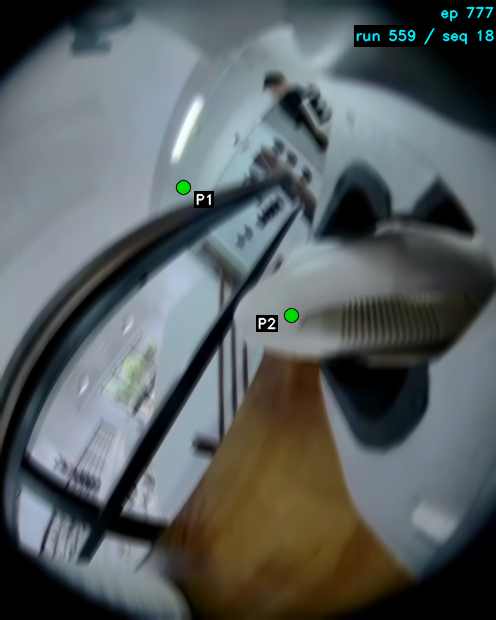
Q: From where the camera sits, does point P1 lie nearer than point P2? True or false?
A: false
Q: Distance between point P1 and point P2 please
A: 472 centimetres
